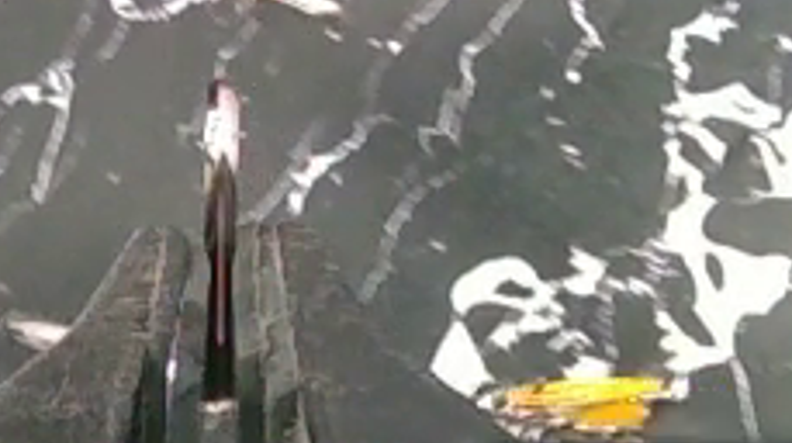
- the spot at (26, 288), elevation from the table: 0.0 centimetres
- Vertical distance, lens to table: 30.4 centimetres
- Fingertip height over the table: 17.9 centimetres
